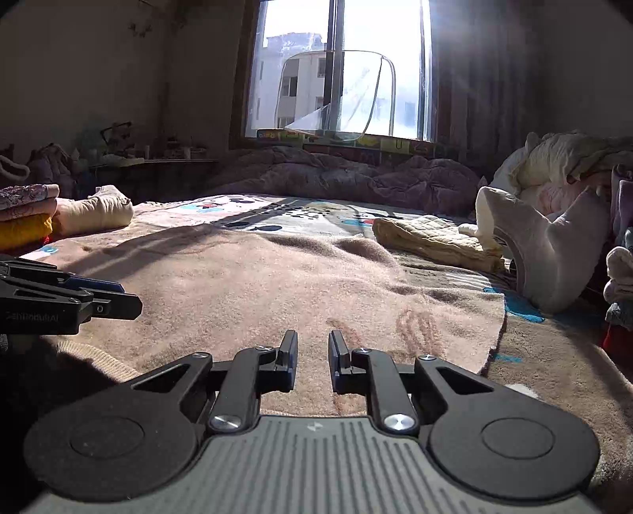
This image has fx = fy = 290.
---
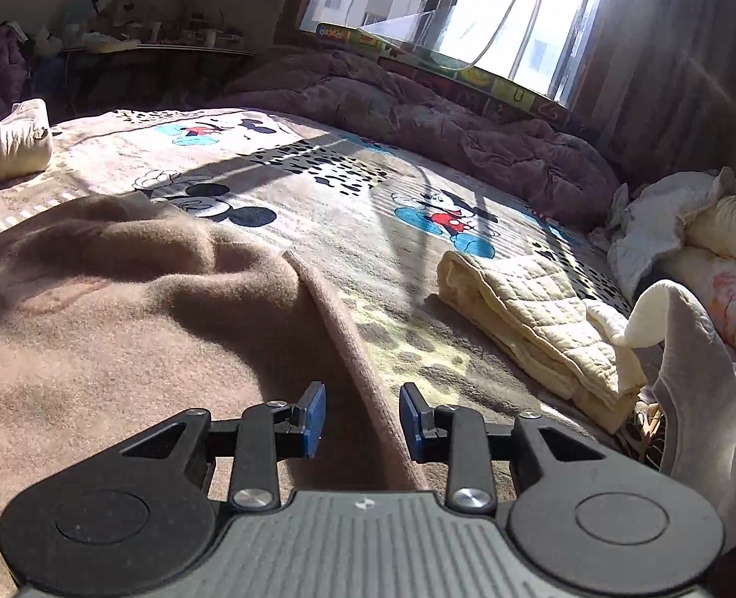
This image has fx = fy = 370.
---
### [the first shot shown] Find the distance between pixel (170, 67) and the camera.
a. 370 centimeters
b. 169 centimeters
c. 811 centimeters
b

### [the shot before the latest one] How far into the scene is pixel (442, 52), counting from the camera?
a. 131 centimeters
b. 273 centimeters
a

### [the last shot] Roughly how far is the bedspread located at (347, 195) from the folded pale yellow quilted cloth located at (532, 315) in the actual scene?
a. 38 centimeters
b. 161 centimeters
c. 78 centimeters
a

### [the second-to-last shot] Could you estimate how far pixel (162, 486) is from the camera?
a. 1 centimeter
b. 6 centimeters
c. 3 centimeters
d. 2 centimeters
c

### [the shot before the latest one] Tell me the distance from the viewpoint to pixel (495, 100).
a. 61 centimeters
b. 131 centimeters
b

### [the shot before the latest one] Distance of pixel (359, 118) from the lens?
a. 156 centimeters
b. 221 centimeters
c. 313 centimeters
a

